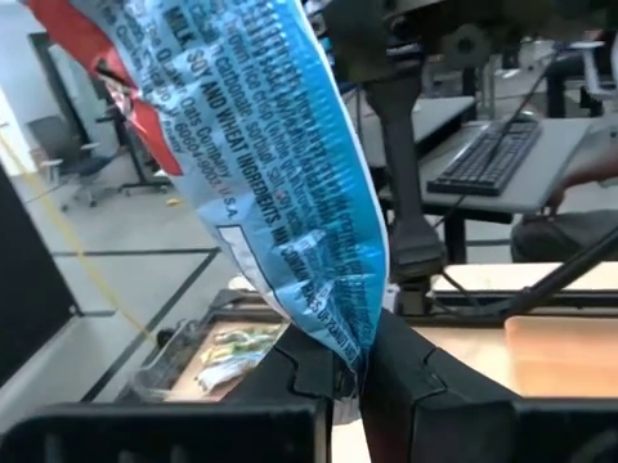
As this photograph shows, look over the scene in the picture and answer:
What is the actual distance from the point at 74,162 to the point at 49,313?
8.466ft

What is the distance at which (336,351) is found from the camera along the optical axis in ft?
0.260

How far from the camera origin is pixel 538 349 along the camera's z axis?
554 mm

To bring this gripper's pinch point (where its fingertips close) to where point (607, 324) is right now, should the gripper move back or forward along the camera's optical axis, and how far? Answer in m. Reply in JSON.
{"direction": "forward", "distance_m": 0.418}

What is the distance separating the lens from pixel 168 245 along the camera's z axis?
3.206 m

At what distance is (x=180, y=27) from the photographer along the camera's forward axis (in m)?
0.065

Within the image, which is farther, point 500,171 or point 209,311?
point 500,171

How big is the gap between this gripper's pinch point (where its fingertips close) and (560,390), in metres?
0.536

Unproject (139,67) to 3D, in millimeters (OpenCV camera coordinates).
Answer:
(-27, -27, 67)

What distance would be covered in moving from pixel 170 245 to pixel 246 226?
129.85 inches

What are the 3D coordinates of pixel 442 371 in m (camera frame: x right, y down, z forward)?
(0.021, 0.022, 0.065)

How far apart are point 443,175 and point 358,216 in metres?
0.932

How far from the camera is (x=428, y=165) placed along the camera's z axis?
107.8 centimetres

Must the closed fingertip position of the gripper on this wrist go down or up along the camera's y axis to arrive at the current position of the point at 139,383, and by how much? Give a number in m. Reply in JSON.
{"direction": "down", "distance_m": 0.181}

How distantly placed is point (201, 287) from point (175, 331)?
190.7 cm

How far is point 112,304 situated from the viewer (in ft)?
8.435

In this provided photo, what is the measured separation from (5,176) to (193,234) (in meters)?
1.387

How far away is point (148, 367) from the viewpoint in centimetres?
58.3

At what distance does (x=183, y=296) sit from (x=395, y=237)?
213.6 centimetres

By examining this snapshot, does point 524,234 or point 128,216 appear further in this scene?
point 128,216

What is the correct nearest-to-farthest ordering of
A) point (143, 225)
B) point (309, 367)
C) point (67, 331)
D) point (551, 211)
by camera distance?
point (309, 367)
point (551, 211)
point (67, 331)
point (143, 225)

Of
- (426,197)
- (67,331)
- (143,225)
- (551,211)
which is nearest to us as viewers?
(426,197)

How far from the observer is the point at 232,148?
0.231ft

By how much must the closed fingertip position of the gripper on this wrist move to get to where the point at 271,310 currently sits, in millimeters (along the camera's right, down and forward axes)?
(-75, 121, 632)

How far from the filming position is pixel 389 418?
0.230 ft

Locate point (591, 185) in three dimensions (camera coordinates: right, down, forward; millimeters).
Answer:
(942, -152, 1409)

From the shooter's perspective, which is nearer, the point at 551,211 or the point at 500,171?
the point at 500,171
